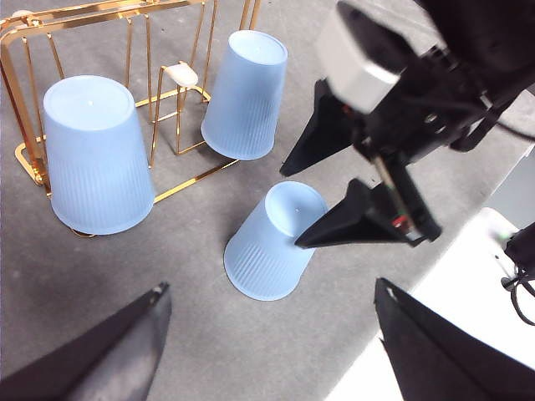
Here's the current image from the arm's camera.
**Question:** Looking at the wrist camera feed, what's the up/down separation between the cup @ 238,125 and the gripper's pointing line? A rough figure will do.
**Answer:** Up: 1 cm

**Question:** What lateral offset do the fingertips have to make up to be aligned with the cup @ 238,125? A rough figure will do.
**Answer:** Left: 4 cm

